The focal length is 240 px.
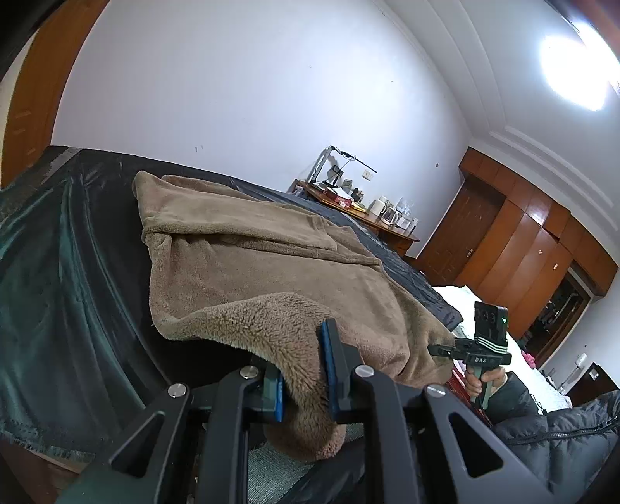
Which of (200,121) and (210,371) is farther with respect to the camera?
(200,121)

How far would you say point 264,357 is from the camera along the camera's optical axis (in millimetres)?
79

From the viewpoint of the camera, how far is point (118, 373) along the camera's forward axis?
12.3 centimetres

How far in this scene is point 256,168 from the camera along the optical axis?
1.818 metres

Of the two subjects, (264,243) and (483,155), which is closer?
(264,243)

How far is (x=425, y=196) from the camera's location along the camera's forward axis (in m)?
3.269

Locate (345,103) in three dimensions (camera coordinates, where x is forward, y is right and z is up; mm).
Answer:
(1773, 342, 1413)

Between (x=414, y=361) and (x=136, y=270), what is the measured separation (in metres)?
0.378

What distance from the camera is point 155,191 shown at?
30.9cm

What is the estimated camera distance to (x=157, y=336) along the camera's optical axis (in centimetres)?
17.3

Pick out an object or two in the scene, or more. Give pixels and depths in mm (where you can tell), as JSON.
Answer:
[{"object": "dark cloth", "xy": [66, 279]}, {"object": "tan fleece garment", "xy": [252, 268], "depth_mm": 323}]

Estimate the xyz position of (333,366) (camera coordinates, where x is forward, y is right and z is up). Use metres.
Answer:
(0.076, 0.009, -0.036)

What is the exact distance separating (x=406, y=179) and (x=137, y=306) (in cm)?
321.0

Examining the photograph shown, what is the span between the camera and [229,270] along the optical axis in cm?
29.4

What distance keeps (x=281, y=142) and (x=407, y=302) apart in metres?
1.756

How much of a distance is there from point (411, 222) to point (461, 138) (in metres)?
1.771

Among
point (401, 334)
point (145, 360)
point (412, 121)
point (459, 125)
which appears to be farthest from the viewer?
point (459, 125)

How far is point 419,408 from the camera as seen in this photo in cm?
5.9
